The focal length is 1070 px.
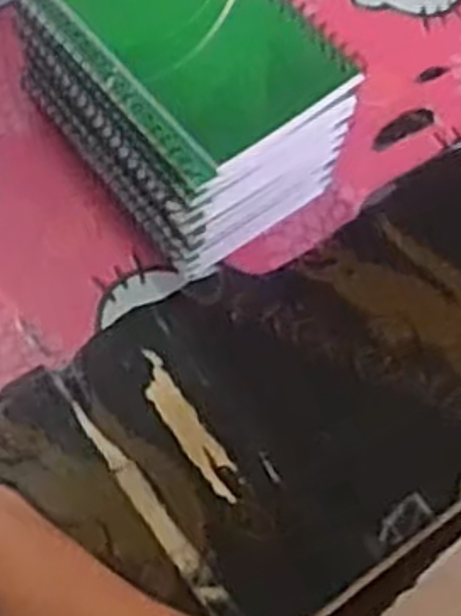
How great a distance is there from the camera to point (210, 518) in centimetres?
45.9

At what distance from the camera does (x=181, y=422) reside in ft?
1.552

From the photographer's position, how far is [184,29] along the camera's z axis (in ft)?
1.430

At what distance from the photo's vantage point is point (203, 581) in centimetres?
44.8

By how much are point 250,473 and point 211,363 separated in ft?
0.165

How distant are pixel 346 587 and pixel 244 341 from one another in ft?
0.356

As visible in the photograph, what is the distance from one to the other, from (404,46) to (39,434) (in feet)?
0.949

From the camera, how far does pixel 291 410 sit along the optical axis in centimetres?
48.3

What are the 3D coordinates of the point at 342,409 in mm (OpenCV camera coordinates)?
(48, 43, 489)

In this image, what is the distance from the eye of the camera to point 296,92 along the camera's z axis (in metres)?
0.439

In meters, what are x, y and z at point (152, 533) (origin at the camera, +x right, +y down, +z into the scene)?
(-0.033, 0.090, 0.452)

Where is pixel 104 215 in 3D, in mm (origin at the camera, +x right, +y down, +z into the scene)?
(-60, -44, 507)

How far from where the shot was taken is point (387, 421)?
0.491 m

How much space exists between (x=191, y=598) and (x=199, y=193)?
159 millimetres

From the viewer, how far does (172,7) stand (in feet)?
1.443

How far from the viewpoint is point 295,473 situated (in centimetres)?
47.1
